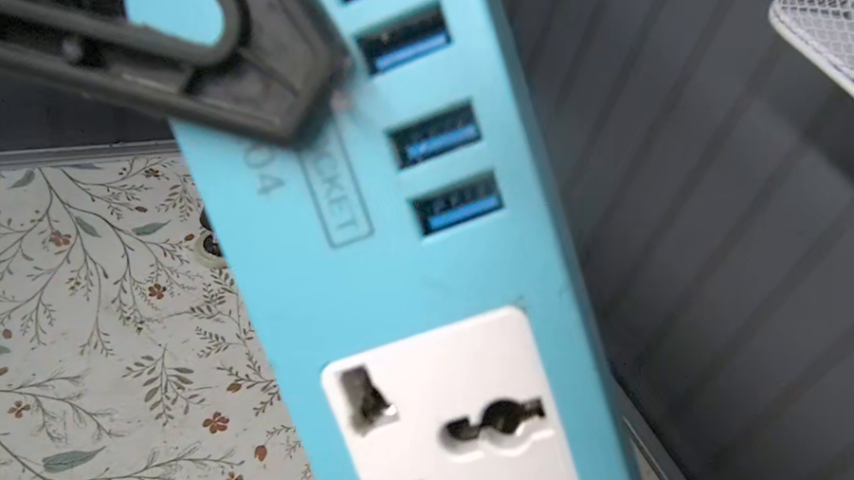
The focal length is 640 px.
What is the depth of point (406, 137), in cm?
9.3
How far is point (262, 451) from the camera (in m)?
0.47
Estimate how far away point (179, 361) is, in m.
0.49
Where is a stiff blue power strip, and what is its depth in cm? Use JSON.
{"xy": [387, 230], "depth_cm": 9.4}
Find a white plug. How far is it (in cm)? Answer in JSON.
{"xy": [444, 400], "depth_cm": 10.0}
